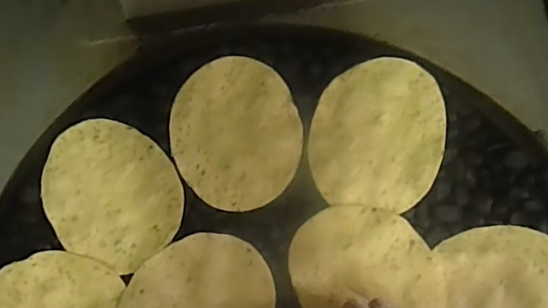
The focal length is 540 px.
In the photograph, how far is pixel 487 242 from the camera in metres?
0.481

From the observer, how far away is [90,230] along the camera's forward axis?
47.4 cm

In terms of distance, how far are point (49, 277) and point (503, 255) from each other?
0.402 meters

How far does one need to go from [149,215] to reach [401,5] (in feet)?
1.106

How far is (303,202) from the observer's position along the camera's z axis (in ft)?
1.607

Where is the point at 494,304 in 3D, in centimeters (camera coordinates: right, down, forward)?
(19.2, 13.3, 47.0)

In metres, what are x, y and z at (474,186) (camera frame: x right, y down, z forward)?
(0.181, 0.031, 0.496)

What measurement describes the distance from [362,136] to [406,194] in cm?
6.5

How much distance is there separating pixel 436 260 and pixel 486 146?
0.112 meters

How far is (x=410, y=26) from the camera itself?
575mm

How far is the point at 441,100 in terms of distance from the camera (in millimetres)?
490

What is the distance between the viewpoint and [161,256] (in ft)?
1.522

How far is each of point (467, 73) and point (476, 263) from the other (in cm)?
19.7

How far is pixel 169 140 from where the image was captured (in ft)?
1.630

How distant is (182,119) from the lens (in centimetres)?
49.9

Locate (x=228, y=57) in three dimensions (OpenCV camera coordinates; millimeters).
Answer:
(-43, -88, 504)

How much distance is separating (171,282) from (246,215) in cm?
9.0

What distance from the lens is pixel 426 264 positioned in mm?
476
